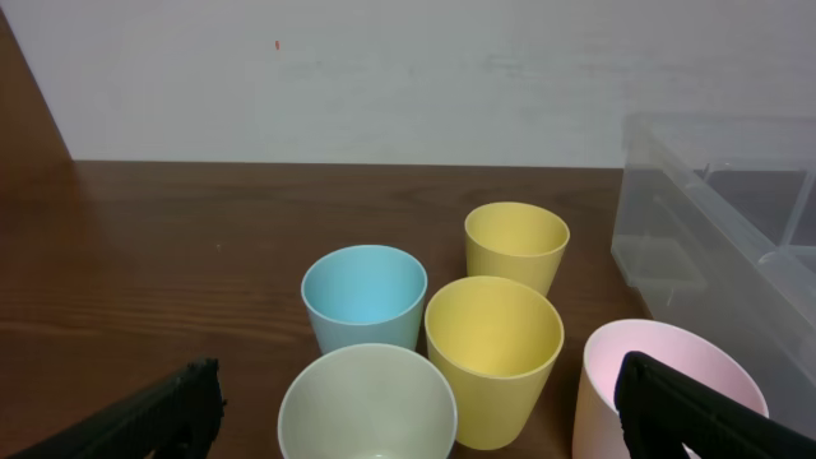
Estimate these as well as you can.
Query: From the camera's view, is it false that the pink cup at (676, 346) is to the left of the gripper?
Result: Yes.
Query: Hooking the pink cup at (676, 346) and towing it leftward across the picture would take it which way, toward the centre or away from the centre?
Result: Toward the centre.
